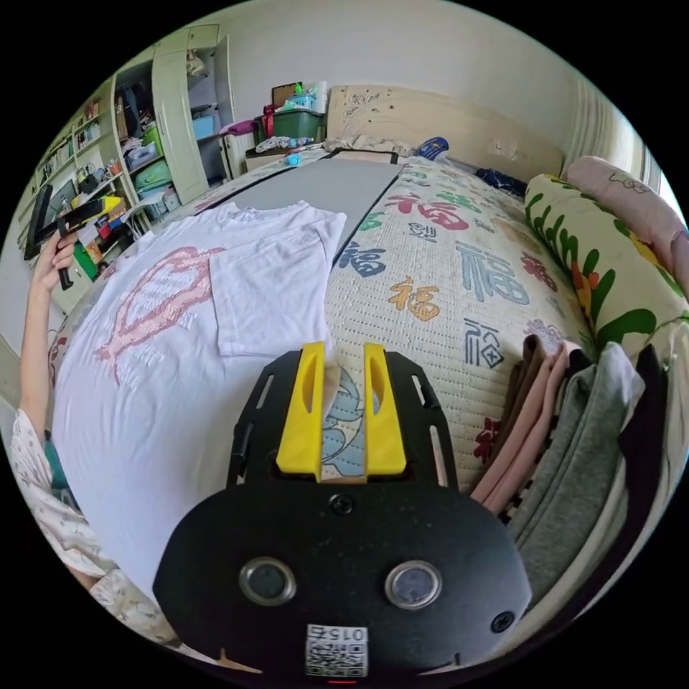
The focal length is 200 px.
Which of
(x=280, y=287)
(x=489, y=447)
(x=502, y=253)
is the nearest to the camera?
(x=489, y=447)

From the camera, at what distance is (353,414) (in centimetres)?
19.8

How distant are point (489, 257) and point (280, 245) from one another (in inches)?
16.86

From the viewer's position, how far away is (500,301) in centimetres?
27.8

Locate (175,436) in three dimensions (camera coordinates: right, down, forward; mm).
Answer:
(-184, 92, 164)

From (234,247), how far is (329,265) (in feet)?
0.68

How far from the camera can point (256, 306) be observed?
0.24 m

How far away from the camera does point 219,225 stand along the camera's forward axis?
390mm

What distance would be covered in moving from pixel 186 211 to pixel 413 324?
3.250ft

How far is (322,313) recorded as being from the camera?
24.1cm

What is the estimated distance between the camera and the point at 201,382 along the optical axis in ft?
0.64

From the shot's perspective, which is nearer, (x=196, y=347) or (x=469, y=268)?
(x=196, y=347)

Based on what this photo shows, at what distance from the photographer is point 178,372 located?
0.20 meters

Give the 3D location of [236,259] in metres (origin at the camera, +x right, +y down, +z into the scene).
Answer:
(-0.185, -0.156, 0.299)

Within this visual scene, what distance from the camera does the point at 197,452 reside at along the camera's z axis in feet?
0.52

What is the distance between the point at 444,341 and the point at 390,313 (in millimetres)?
77

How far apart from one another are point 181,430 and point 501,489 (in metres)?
0.32

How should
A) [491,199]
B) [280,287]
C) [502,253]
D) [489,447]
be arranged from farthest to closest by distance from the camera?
1. [491,199]
2. [502,253]
3. [280,287]
4. [489,447]

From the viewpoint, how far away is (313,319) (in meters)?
0.24

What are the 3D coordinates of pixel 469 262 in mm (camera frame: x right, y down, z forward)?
(239, -170, 327)

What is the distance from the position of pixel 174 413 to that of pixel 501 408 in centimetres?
38.0

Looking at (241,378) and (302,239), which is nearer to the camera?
(241,378)

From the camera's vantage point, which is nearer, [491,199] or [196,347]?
[196,347]
